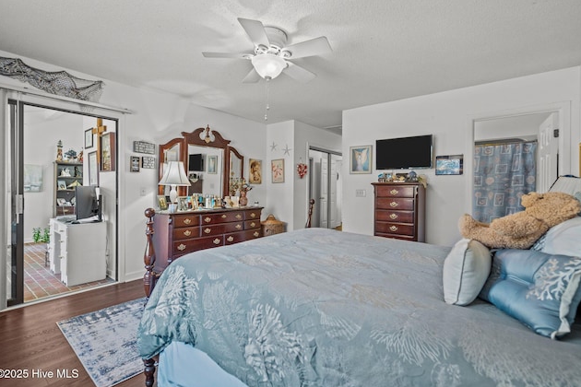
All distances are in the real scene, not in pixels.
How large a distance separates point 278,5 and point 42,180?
5.99 metres

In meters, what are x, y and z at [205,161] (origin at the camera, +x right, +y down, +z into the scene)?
(-1.37, -0.51, 4.53)

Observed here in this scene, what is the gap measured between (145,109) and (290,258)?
3.25 m

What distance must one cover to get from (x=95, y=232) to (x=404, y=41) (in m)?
4.11

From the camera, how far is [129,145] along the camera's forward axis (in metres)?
3.66

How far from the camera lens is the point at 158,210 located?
388cm

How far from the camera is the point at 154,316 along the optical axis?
1543 mm

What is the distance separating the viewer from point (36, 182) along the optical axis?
213 inches

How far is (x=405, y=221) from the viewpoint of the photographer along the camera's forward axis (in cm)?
361

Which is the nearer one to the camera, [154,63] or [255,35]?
[255,35]

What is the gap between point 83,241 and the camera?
349 centimetres

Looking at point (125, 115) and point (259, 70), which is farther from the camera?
point (125, 115)

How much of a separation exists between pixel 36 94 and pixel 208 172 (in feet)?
7.30

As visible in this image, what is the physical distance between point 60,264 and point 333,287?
404 cm

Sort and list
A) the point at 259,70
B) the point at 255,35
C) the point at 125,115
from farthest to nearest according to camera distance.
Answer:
the point at 125,115, the point at 259,70, the point at 255,35

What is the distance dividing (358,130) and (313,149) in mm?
1566

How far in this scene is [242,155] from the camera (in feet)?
16.9

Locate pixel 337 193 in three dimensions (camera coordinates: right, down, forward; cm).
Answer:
(130, 2, 772)

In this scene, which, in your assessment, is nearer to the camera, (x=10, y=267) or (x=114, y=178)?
(x=10, y=267)

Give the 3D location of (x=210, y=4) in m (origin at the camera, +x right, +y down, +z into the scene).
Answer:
(-0.56, -1.33, 1.98)

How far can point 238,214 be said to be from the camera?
172 inches

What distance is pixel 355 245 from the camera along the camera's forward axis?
6.79ft

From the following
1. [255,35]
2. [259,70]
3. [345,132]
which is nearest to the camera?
[255,35]
